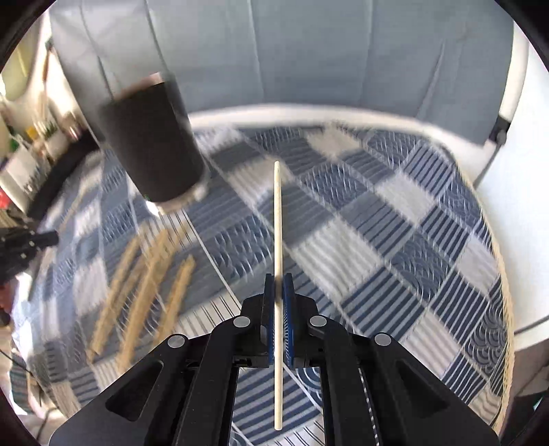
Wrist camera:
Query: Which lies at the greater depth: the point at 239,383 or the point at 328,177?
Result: The point at 328,177.
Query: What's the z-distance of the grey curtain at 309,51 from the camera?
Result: Approximately 28.1cm.
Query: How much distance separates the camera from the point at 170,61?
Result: Approximately 29.9cm.
